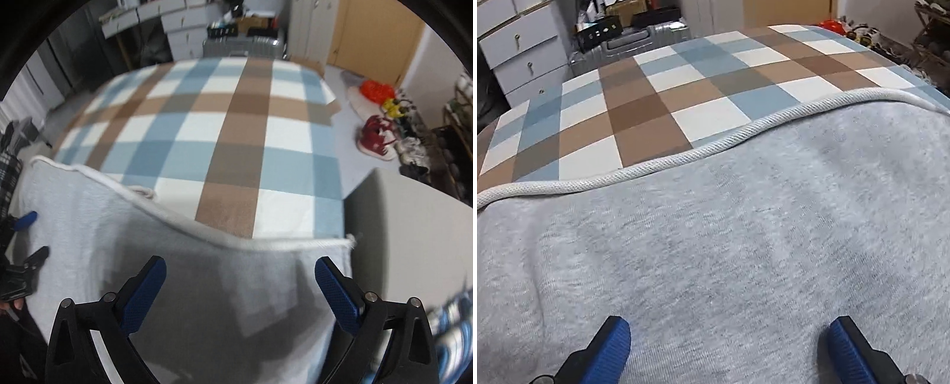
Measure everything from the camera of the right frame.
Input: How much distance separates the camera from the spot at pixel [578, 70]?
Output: Approximately 100.9 centimeters.
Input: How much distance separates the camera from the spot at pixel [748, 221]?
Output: Approximately 14.0 centimeters.
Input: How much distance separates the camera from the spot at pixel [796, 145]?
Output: Approximately 17.4 centimeters.
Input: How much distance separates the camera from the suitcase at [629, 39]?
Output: Approximately 100.4 centimeters.
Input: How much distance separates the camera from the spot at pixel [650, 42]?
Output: Approximately 103.9 centimeters.
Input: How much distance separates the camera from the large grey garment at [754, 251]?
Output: Approximately 12.8 centimeters.
